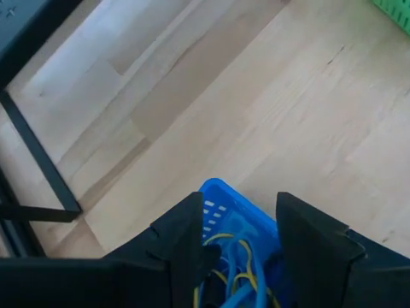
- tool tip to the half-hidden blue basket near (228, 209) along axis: 108 mm
